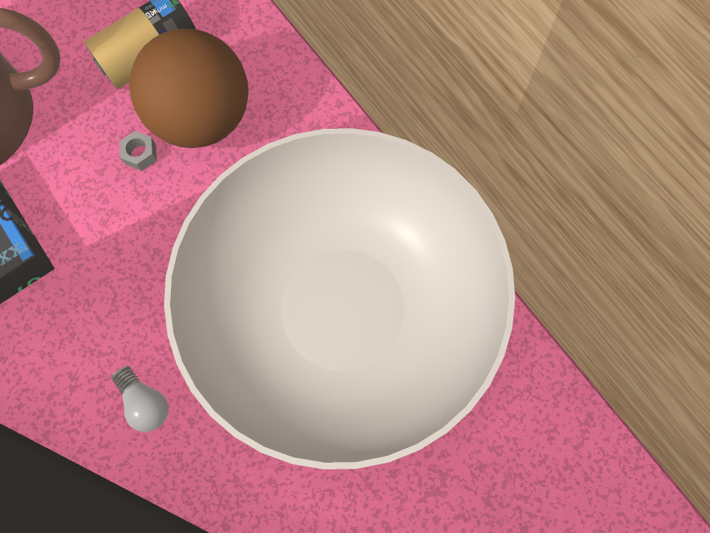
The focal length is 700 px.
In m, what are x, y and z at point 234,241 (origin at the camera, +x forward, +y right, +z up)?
(0.387, -0.067, 0.014)

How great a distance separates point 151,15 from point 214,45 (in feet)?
0.211

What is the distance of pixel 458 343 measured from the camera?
0.371 m

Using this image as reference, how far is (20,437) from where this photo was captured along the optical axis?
372mm

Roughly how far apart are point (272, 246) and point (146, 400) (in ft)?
0.354

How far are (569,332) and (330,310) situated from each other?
440mm

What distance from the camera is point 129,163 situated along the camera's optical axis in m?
0.419

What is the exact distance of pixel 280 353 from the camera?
386mm

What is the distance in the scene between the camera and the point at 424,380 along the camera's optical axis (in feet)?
1.219

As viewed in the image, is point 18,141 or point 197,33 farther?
point 18,141

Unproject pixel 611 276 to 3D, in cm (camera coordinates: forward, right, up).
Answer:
(59.1, 21.8, -0.8)

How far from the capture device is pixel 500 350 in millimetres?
335

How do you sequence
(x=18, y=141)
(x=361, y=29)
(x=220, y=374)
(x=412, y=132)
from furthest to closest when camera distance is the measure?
(x=412, y=132) → (x=361, y=29) → (x=18, y=141) → (x=220, y=374)

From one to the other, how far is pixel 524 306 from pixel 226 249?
0.171 m

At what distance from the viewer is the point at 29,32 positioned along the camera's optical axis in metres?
0.372

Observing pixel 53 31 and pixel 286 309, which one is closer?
pixel 286 309

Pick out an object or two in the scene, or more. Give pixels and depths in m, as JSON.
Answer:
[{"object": "battery", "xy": [133, 35], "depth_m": 0.414}, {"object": "nut", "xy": [133, 143], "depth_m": 0.424}]

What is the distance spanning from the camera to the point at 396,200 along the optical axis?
39.4cm
